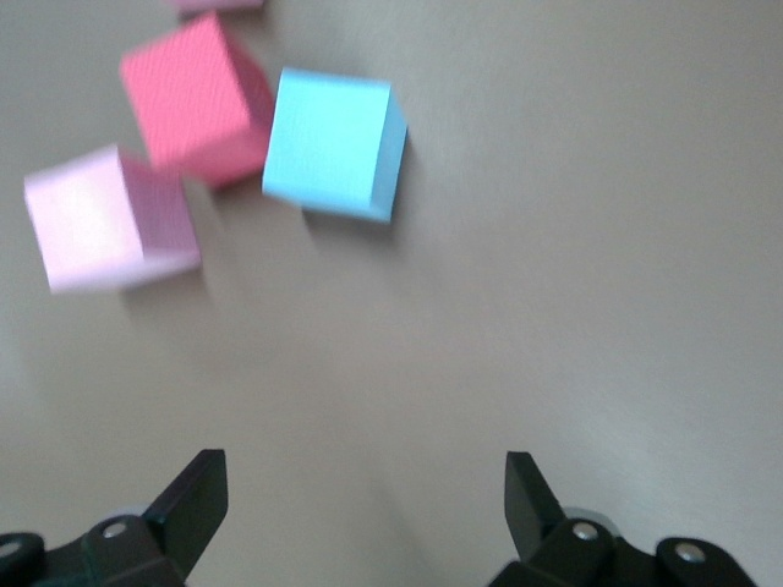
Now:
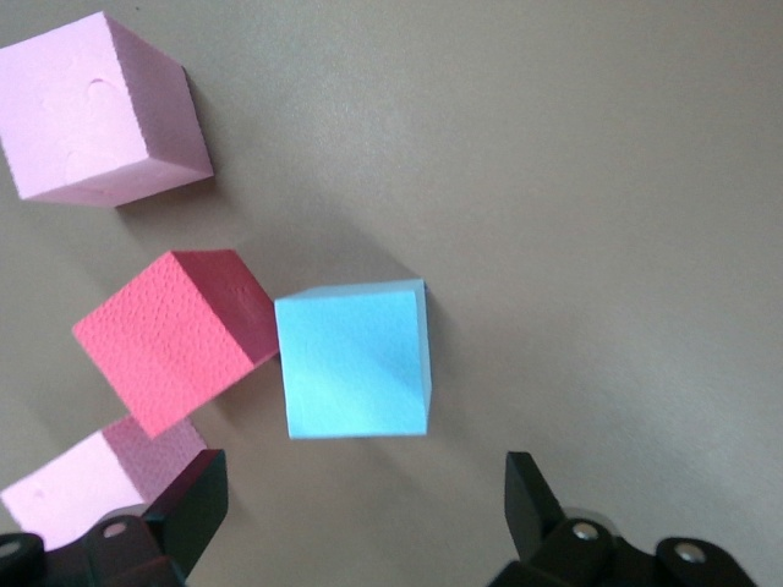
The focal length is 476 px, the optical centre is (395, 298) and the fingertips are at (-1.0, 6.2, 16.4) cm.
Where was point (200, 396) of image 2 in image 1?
[201, 138]
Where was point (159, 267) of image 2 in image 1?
[201, 28]
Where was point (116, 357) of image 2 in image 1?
[147, 93]
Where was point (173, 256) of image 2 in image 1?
[213, 21]
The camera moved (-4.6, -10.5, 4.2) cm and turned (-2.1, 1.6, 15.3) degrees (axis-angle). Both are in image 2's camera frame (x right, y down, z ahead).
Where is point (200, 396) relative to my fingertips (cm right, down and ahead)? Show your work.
In image 1: (201, 138)
Lens distortion: small
With the camera's turn undone = (201, 138) rotated by (2.1, -1.6, -15.3) degrees = (144, 177)
Shift in y = 177 - 396 = -219 px
Pixels from centre = 177 - 298 = -121 px
Depth = (focal length * move down - pixels from centre * move ahead) / shift = (476 * (-10.5) - (-121) * 4.2) / (-219) = (-4998 - (-508.2)) / (-219) = -4489.8 / (-219) = 20.5 cm
Right of the camera = (x - centre x) * depth / focal length = (200 - 395) * 20.5 / 476 = -8.4 cm
Down from the camera = (y - centre y) * depth / focal length = (396 - 298) * 20.5 / 476 = 4.2 cm
Offset = (right, down, depth) - fingertips = (-8.4, 4.2, 20.5) - (-1.0, 6.2, 16.4) = (-7.4, -2.0, 4.1) cm
Between the fingers? no
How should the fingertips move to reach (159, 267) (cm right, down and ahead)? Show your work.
In image 1: (201, 28)
Lens distortion: small
With the camera's turn undone = (201, 28) rotated by (2.1, -1.6, -15.3) degrees = (112, 66)
Shift in y = 66 - 267 = -201 px
Pixels from centre = 66 - 298 = -232 px
Depth = (focal length * move down - pixels from centre * move ahead) / shift = (476 * (-10.5) - (-232) * 4.2) / (-201) = (-4998 - (-974.4)) / (-201) = -4023.6 / (-201) = 20.0 cm
Right of the camera = (x - centre x) * depth / focal length = (159 - 395) * 20.0 / 476 = -9.9 cm
Down from the camera = (y - centre y) * depth / focal length = (267 - 298) * 20.0 / 476 = -1.3 cm
Offset = (right, down, depth) - fingertips = (-9.9, -1.3, 20.0) - (-1.0, 6.2, 16.4) = (-8.9, -7.5, 3.6) cm
Between the fingers? no
